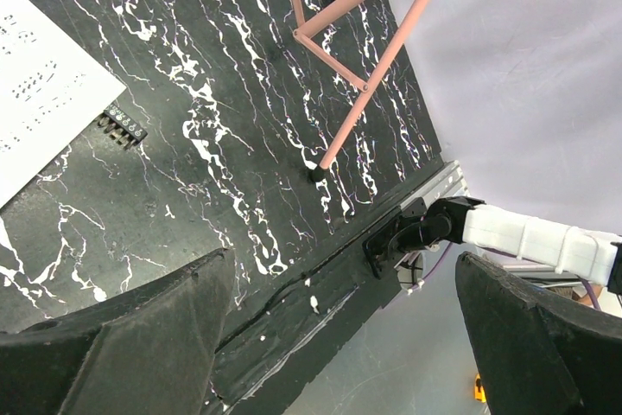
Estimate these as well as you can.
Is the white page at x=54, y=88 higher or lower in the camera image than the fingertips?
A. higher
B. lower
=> A.
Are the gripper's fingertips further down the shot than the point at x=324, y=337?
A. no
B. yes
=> A.
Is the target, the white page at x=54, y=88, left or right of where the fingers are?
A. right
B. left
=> B.
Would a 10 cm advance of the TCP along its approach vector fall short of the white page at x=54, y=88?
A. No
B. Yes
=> B.
